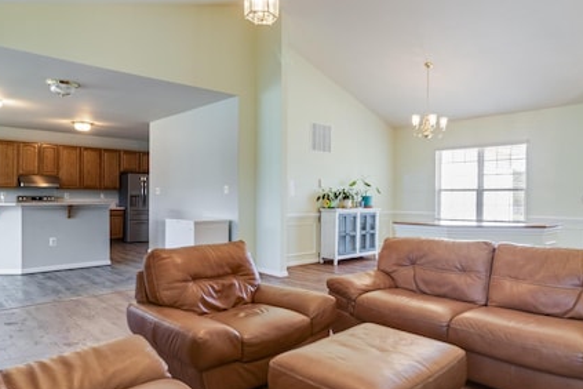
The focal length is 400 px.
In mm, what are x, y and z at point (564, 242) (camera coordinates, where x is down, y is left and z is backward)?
(756, -4335, -5876)

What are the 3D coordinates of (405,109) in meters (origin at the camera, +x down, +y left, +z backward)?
(-1.59, -2.17, -7.36)

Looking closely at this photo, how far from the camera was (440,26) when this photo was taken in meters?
4.94

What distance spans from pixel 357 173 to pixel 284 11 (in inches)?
125

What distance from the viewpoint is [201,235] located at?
5634mm

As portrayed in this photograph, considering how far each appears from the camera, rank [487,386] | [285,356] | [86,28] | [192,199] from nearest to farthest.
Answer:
1. [285,356]
2. [487,386]
3. [86,28]
4. [192,199]

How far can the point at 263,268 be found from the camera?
589 cm

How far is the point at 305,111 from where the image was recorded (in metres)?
6.78

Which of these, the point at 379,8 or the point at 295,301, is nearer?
the point at 295,301

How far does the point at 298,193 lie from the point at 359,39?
2.57 m

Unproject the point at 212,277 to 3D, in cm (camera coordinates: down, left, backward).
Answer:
(58, 53, -284)

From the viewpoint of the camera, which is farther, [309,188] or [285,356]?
[309,188]

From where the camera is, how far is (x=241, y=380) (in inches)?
91.3

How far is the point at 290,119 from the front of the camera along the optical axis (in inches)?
260

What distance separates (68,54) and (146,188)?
5911 mm

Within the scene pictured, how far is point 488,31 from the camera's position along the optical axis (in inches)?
188

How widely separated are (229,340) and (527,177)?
6.09m

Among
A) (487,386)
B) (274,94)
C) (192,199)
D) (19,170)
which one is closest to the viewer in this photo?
(487,386)

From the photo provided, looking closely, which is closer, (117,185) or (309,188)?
(309,188)

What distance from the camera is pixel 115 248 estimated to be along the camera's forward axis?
350 inches

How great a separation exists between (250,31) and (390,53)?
2.06 meters

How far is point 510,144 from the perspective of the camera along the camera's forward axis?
6.57 metres

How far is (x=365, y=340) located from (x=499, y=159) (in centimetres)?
601
